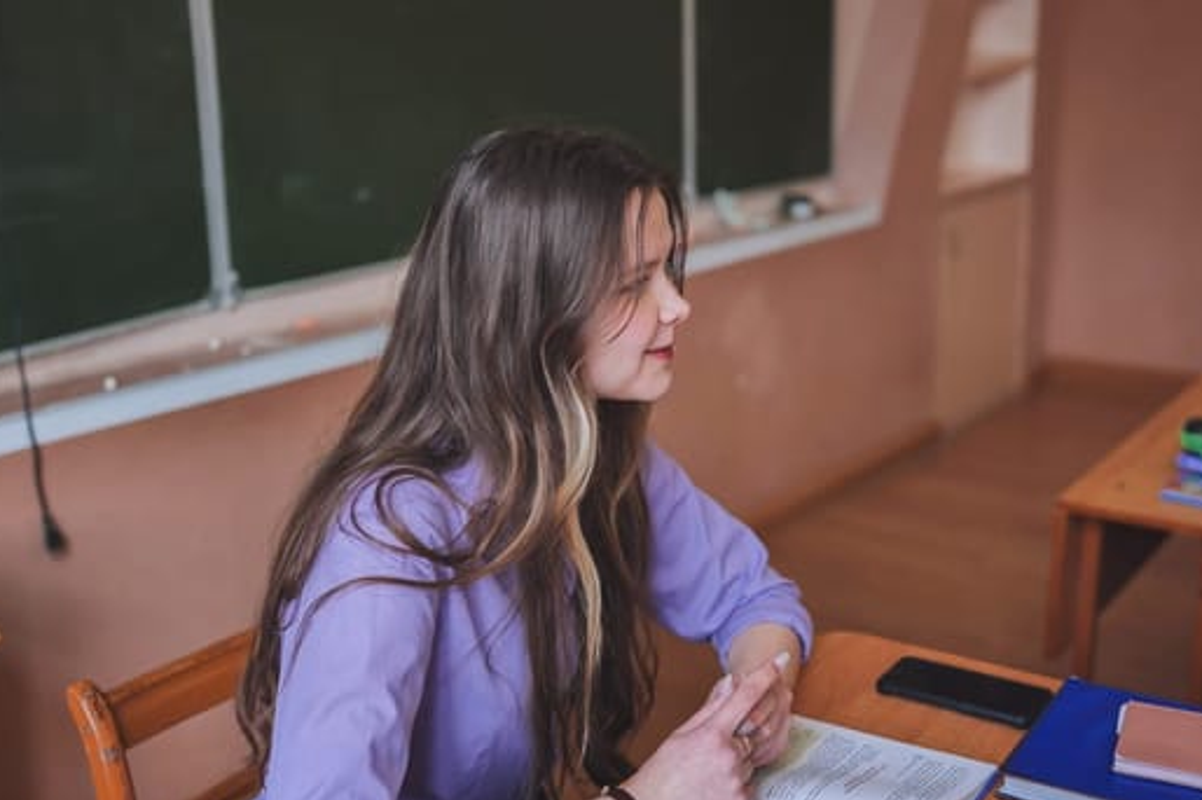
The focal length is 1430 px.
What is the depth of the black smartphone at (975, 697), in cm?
142.5
